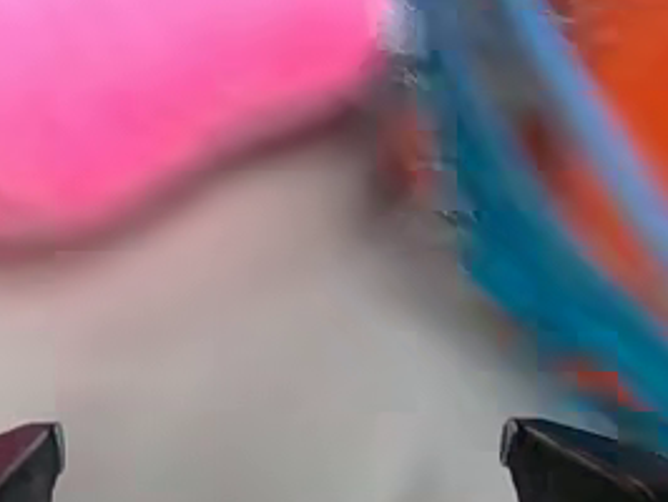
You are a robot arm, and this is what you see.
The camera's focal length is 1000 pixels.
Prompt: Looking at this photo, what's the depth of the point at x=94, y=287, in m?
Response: 0.148m

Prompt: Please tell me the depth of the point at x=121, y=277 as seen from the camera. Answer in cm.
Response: 14.9cm

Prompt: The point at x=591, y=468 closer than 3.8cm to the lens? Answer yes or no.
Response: No

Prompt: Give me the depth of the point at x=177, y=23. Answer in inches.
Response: 5.4in

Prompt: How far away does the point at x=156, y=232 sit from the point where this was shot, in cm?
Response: 15.6cm

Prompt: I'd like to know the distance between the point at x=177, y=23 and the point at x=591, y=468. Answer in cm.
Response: 8.5cm

